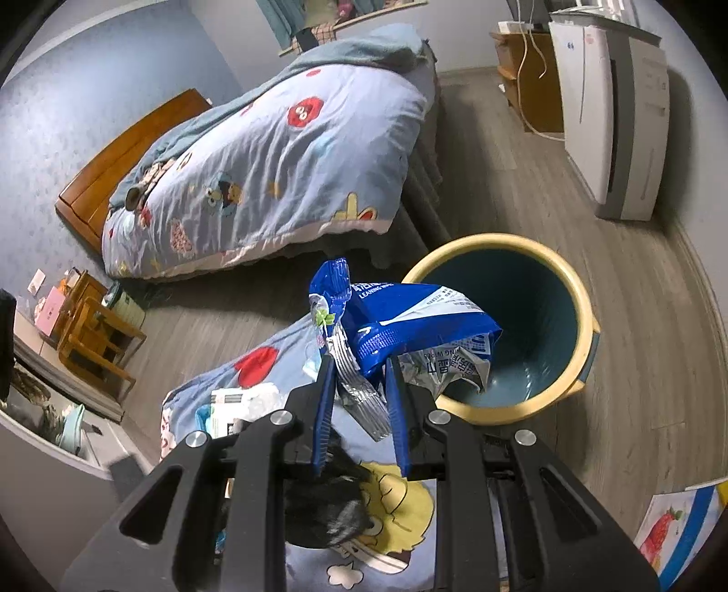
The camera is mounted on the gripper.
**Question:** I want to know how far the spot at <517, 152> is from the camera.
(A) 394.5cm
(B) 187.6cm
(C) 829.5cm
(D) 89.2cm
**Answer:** (D) 89.2cm

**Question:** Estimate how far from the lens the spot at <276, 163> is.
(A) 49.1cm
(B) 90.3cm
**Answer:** (A) 49.1cm

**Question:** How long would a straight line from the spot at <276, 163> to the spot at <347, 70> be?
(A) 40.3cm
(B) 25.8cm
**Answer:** (B) 25.8cm

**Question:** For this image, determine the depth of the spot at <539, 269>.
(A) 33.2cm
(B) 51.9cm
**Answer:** (A) 33.2cm

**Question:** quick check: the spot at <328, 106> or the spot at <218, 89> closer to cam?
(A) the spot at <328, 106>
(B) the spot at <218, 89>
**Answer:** (A) the spot at <328, 106>

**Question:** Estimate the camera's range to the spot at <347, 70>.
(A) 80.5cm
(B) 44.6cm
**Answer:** (B) 44.6cm

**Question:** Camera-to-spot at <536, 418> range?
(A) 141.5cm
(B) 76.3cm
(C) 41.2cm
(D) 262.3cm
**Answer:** (C) 41.2cm

